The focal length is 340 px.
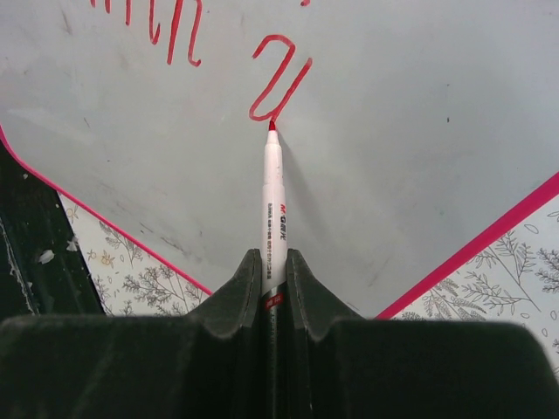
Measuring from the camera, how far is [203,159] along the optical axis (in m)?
0.194

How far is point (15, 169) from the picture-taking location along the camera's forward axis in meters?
0.359

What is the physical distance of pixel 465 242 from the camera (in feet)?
0.480

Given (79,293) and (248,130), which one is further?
(79,293)

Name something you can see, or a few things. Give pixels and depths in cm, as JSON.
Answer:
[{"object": "fresh red stroke", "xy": [274, 82], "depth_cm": 14.6}, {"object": "white red-tipped marker", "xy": [272, 210], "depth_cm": 13.4}]

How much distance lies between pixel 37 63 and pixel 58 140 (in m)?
0.061

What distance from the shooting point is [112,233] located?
331 mm

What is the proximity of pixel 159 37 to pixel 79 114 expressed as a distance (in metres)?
0.104

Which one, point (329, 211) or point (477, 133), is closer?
point (477, 133)

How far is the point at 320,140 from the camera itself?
152 mm

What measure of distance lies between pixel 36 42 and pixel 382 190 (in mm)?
219

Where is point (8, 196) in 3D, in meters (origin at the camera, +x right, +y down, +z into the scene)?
(-0.284, -0.017, 0.354)

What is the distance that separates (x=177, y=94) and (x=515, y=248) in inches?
11.01

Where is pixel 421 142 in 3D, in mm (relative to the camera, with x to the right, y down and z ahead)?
(55, -27, 133)

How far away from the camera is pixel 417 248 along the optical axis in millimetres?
161

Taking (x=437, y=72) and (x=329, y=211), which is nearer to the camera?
(x=437, y=72)

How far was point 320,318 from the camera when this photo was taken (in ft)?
0.261

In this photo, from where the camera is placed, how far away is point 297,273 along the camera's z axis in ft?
0.364
